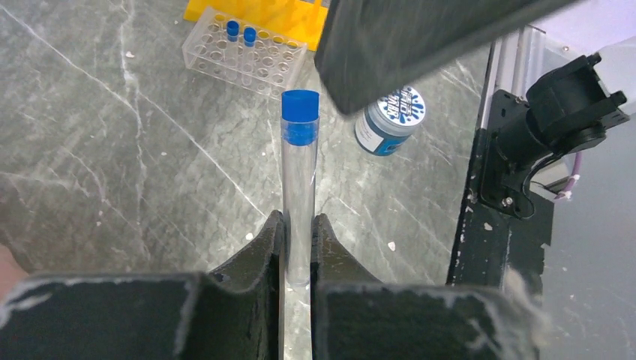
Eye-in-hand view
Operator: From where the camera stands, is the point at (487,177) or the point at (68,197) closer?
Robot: the point at (68,197)
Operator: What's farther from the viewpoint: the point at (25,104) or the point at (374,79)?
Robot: the point at (25,104)
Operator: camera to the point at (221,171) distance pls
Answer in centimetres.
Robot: about 35.9 centimetres
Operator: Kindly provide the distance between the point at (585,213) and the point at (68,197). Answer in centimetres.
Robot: about 63.4 centimetres
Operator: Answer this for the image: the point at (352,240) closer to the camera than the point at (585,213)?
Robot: yep
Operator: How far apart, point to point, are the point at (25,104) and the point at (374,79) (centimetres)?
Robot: about 42.4 centimetres
